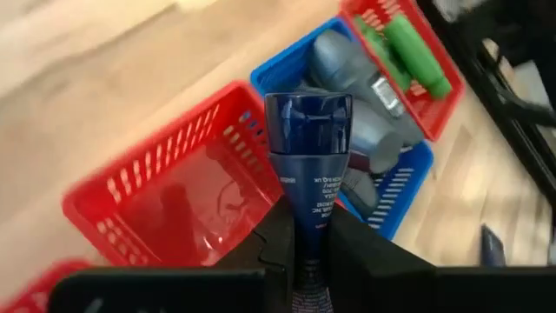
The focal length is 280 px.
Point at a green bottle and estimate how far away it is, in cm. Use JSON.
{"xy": [406, 42], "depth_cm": 28.5}
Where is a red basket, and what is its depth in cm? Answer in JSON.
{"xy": [431, 111], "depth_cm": 29.6}
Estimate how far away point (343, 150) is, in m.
0.078
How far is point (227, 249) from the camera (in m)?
0.198
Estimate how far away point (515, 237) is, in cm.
41.1
